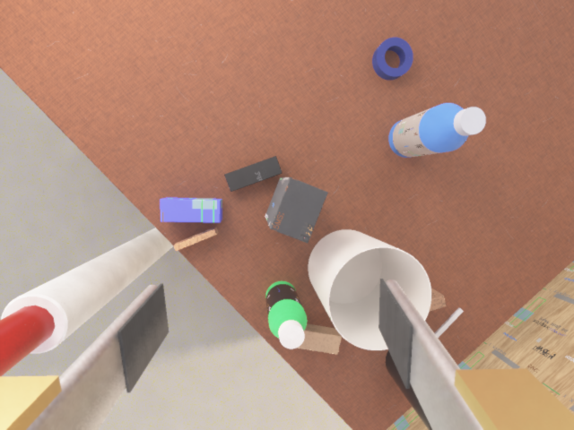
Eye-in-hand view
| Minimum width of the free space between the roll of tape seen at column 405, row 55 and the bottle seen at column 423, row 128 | 2.4 inches |
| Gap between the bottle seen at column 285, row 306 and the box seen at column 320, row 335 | 0.8 inches |
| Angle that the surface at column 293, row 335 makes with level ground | 0° |
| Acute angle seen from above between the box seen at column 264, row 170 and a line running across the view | 20° |
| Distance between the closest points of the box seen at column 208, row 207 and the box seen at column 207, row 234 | 0.4 inches |
